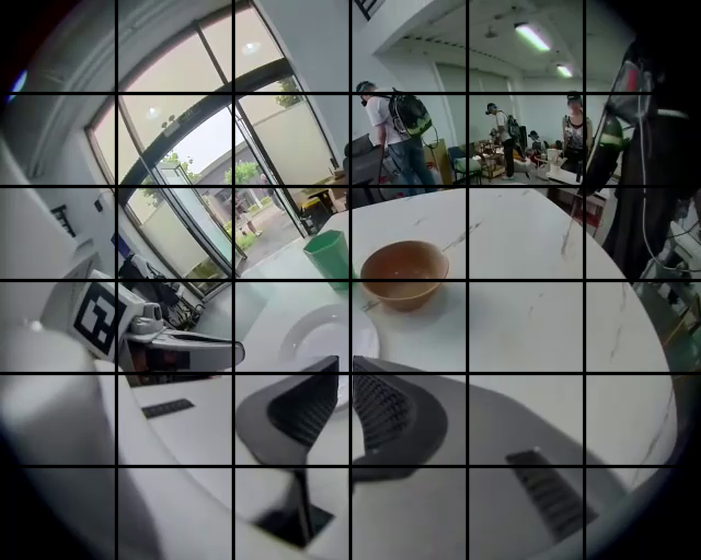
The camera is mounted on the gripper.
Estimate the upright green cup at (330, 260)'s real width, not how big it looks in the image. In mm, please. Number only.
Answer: 56
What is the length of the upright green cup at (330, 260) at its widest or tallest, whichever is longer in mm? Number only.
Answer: 106
